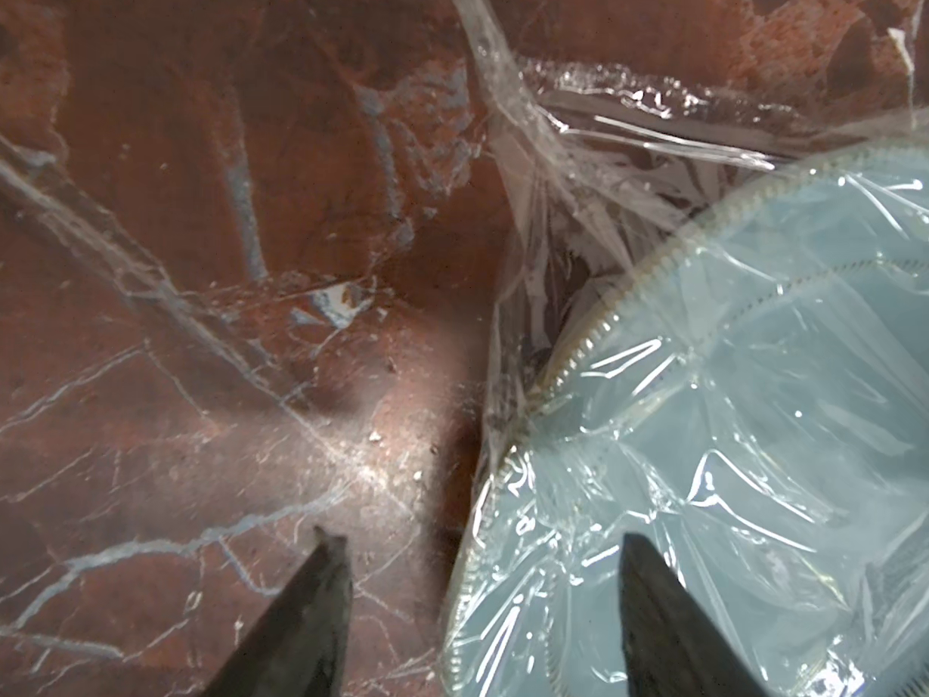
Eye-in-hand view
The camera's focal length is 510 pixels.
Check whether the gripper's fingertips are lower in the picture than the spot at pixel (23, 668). no
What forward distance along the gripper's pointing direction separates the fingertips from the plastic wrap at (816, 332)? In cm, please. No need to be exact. 5 centimeters
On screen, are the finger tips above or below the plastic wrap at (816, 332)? below
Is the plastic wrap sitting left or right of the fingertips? right
